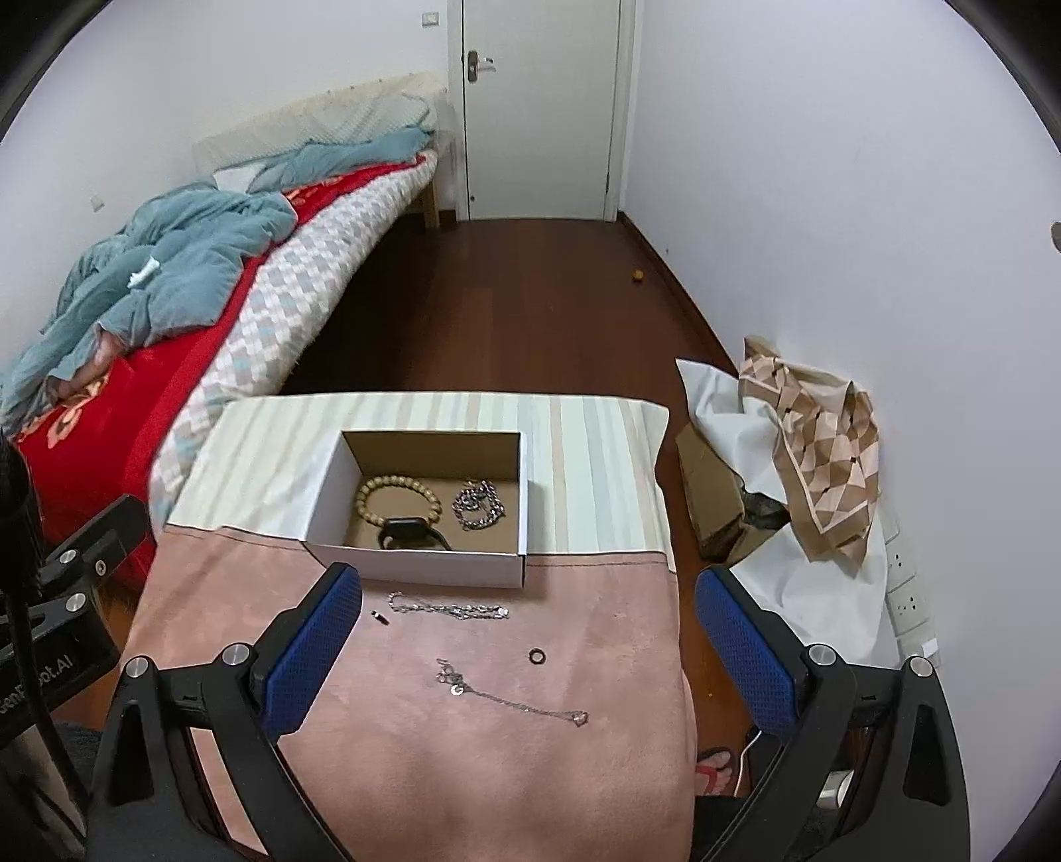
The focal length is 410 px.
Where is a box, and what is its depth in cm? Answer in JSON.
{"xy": [443, 459], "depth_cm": 38.1}
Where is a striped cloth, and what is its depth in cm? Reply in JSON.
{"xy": [591, 447], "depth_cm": 43.8}
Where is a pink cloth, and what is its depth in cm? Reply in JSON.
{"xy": [410, 770], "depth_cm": 23.0}
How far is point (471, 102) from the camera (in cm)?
149.5
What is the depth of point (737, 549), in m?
0.67
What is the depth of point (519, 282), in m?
1.55
